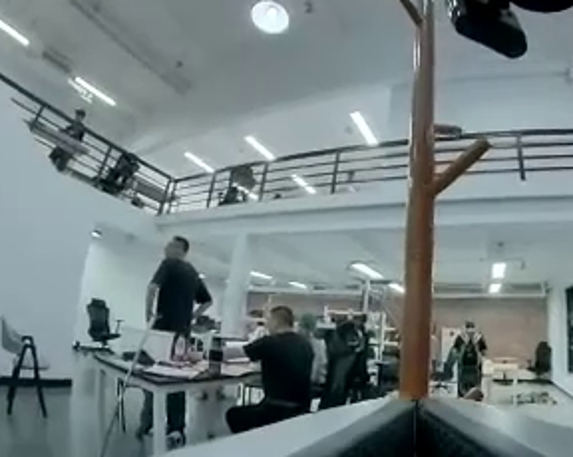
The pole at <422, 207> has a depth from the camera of 1.0 ft.
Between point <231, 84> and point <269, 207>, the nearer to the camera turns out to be point <269, 207>.
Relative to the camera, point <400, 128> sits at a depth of 14.4 ft.
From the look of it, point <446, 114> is 13.4 ft from the camera.
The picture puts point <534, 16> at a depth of 9.5 ft.
